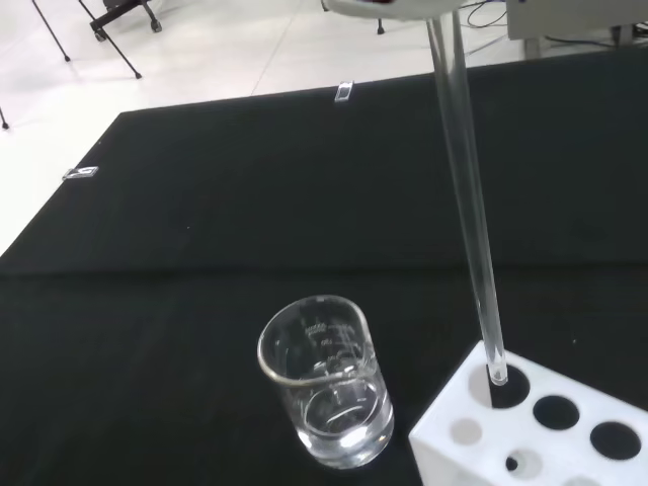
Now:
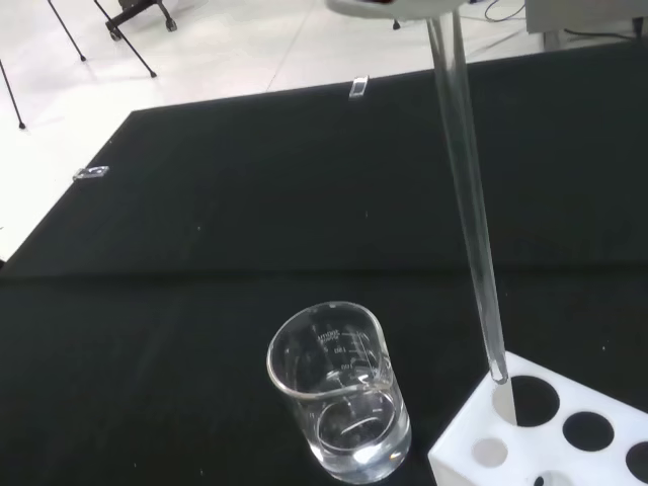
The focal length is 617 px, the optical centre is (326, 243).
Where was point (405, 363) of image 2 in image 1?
[388, 356]
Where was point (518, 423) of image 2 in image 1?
[493, 406]
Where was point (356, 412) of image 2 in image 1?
[342, 401]
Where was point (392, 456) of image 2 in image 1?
[375, 441]
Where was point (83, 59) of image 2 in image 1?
[67, 59]
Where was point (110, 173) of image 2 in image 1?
[100, 173]
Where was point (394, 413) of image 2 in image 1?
[377, 401]
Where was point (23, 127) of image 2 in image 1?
[7, 127]
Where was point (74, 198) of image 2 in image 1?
[64, 198]
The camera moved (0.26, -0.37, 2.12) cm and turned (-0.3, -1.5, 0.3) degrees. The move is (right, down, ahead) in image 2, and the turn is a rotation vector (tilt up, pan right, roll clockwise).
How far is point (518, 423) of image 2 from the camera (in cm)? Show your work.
In image 1: (493, 406)
Lens distortion: small
With the camera's turn undone = (493, 406) rotated by (0.3, 1.5, -0.3) degrees = (511, 403)
Parallax in y = 403 − 423 = -20 px
Pixels from centre = 403 − 243 = 160 px
Depth = (focal length × move down − pixels from centre × move ahead) ÷ parallax = (617 × (-0.37) − 160 × 2.12) ÷ (-20) = (-228.29 − 339.2) ÷ (-20) = -567.49 ÷ (-20) = 28.4 cm
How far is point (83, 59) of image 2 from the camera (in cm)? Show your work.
In image 1: (67, 59)
Lens distortion: small
With the camera's turn undone = (67, 59) rotated by (0.3, 1.5, -0.3) degrees = (84, 59)
Parallax in x = 84 − 83 = 1 px, too small to triangulate
Depth ≈ 341.0 cm
